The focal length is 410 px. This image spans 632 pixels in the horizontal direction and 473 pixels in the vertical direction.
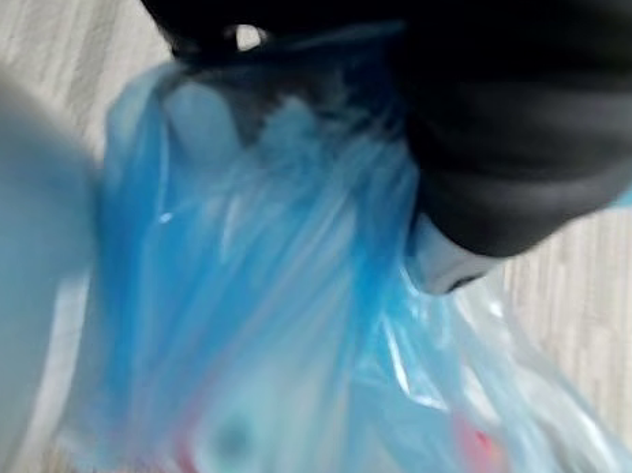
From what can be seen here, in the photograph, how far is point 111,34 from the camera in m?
0.55

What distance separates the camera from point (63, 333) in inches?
5.77

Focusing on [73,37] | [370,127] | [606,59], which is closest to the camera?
[606,59]

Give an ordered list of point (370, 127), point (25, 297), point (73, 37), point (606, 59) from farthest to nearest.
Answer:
point (73, 37), point (25, 297), point (370, 127), point (606, 59)

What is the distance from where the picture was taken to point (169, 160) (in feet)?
0.37

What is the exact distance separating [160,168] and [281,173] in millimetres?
32

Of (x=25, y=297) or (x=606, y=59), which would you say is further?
(x=25, y=297)

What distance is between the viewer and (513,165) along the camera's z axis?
0.212ft

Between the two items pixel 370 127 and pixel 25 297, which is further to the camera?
pixel 25 297

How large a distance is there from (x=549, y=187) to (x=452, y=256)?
0.109 feet

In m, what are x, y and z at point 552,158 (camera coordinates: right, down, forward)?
(0.036, -0.012, 0.061)

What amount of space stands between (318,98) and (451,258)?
0.162 ft

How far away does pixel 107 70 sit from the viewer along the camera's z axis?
0.55 metres

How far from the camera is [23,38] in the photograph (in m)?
0.51

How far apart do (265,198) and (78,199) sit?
0.07 metres

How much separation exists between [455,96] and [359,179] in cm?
5.0

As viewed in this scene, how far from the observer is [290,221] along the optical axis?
11.3 centimetres

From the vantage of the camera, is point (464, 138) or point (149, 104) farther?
point (149, 104)

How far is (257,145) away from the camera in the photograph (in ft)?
0.38

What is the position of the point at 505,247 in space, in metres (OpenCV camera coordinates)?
(0.041, 0.002, 0.086)

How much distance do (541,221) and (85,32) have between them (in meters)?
0.62

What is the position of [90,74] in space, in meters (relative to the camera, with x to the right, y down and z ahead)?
(-0.274, -0.199, 0.538)

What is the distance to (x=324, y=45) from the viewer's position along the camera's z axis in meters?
0.09
